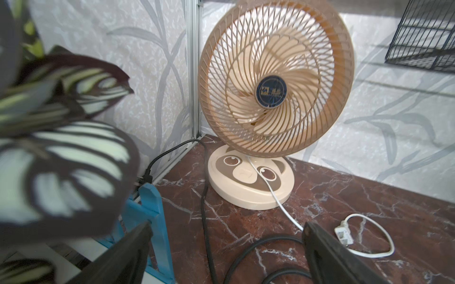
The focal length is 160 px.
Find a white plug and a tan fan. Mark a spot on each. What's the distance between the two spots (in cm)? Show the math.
White plug: at (342, 230), depth: about 28.3 cm
Tan fan: at (277, 62), depth: about 23.0 cm
Difference in the image plane: about 28.6 cm
Depth difference = 28.3 - 23.0 = 5.3 cm
Distance = sqrt(difference in the image plane^2 + depth difference^2) = sqrt(28.6^2 + 5.3^2) = 29.1 cm
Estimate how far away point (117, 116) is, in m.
0.315
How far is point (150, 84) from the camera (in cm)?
37.1
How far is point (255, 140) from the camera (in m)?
0.289
